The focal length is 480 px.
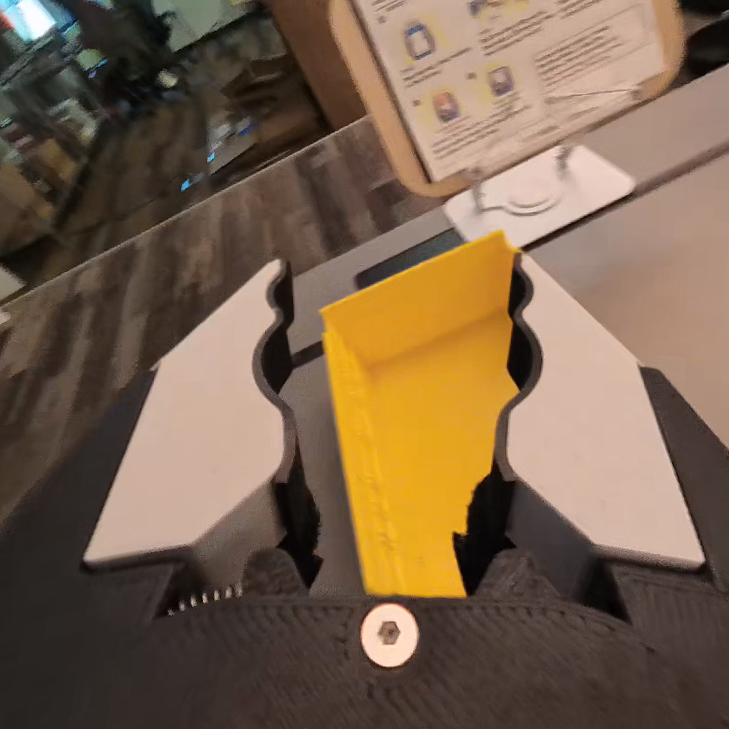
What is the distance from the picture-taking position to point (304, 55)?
2.403 meters

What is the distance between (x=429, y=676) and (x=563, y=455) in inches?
1.46

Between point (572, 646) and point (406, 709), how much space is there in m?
0.018

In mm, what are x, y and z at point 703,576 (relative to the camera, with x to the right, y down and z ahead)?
(42, 25, 60)

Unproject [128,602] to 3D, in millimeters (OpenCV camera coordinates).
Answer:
(-27, 27, 64)

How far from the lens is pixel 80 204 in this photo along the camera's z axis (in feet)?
12.264

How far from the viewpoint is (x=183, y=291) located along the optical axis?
7.663 ft

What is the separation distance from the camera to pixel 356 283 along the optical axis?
678mm

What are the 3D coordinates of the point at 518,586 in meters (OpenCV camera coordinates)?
(0.019, 0.026, 0.060)

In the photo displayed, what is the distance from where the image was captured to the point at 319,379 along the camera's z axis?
60.0cm

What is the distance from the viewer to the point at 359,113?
2670 mm

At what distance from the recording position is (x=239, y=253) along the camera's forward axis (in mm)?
2340

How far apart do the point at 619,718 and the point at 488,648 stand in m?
0.013

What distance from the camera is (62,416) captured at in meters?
2.124

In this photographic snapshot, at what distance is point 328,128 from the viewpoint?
2791 mm
